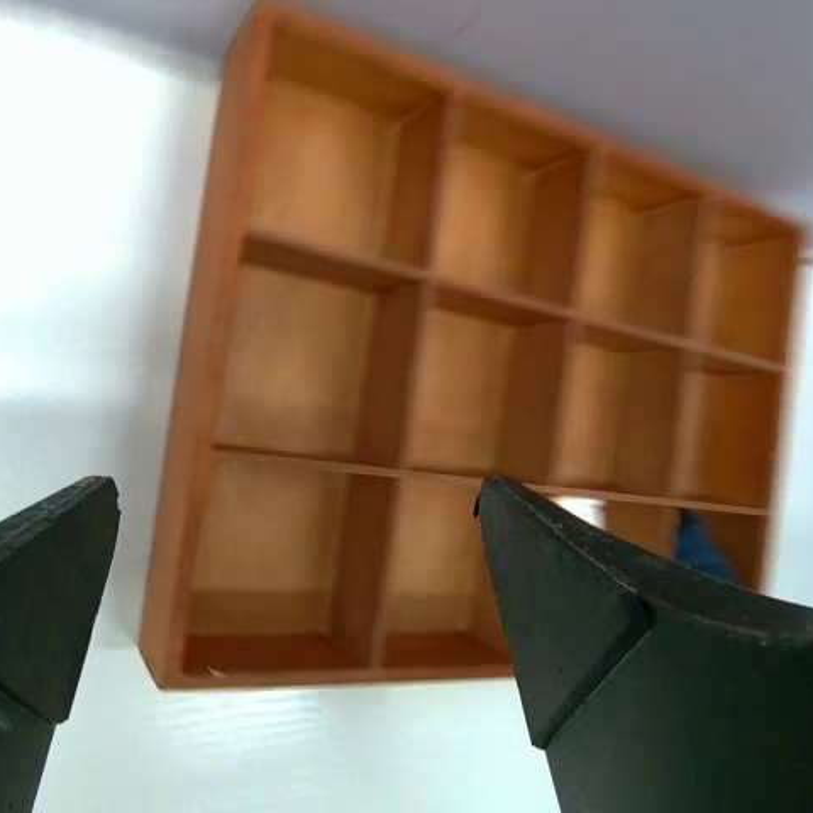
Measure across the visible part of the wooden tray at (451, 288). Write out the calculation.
Real size ≈ 24.8 cm
Opposite edges: (441, 676), (526, 105)
Size in pixels = √((526 − 441)² + (676 − 105)²) = 577 px
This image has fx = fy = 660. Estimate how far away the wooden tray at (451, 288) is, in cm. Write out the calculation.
Depth = focal length × real size / size in pixels = 660 × 24.8 / 577 = 28.4 cm
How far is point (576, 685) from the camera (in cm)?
9.4
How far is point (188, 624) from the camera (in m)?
0.275
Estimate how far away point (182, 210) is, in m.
0.267
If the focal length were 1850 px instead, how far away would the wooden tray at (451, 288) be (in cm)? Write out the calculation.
Depth = focal length × real size / size in pixels = 1850 × 24.8 / 577 = 79.5 cm
